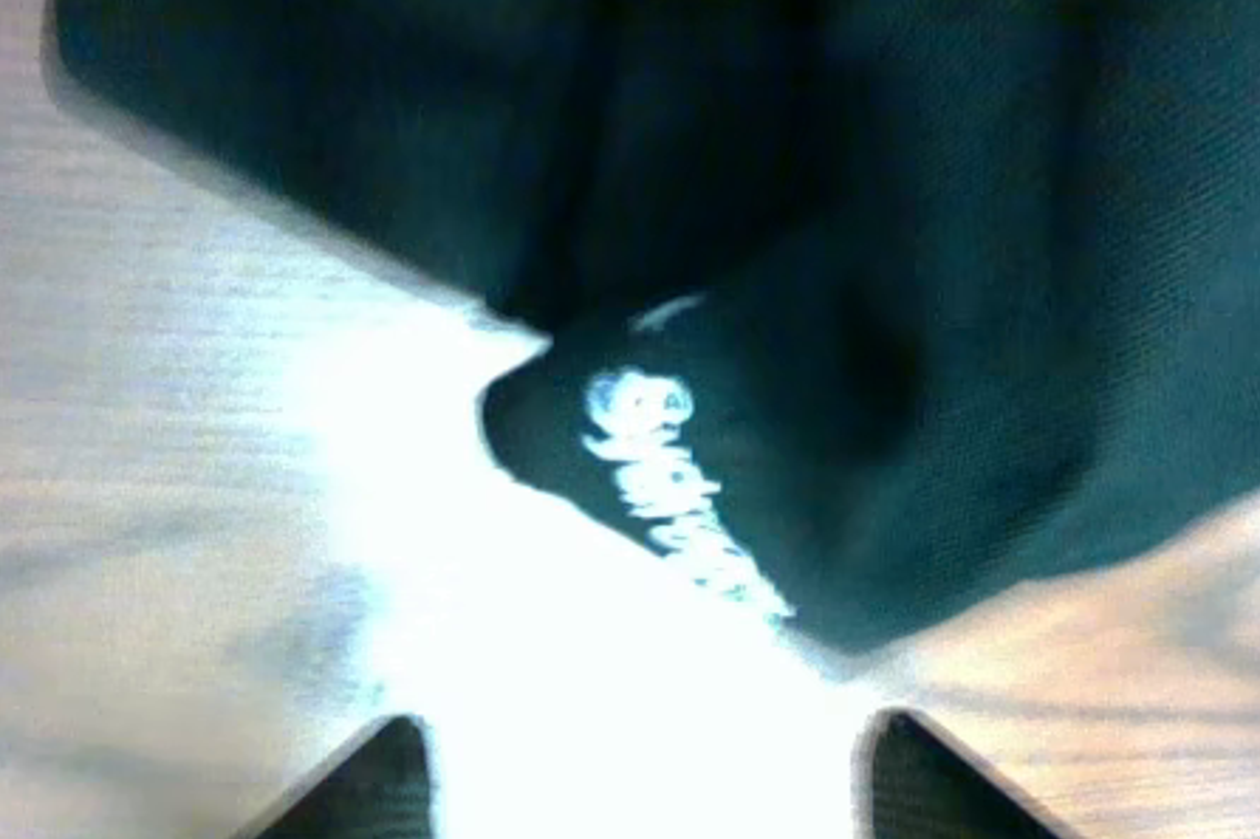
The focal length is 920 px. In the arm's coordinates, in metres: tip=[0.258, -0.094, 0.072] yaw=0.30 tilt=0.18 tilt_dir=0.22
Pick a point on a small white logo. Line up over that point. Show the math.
Small white logo: pixel (639, 405)
Spot straight below the gripper: (568, 412)
Offset right in the picture ≈ 0.011 m
Offset up in the picture ≈ 0.010 m
Picture right, in the arm's axes = (cos(yaw), sin(yaw)) = (cos(0.30), sin(0.30)) = (0.955, 0.296)
Picture up, in the arm's axes = (-sin(yaw), cos(yaw)) = (-0.296, 0.955)
Move = offset right · picture right + offset up · picture up = 0.011 · (0.955, 0.296) + 0.010 · (-0.296, 0.955) = (0.008, 0.013) m
New position = tip + move = (0.258, -0.094) + (0.008, 0.013) = (0.266, -0.081) m
Distance to move = √(0.008² + 0.013²) = 0.015 m
Lined up already (within 0.02 m)? 0.015 < 0.02, so yes
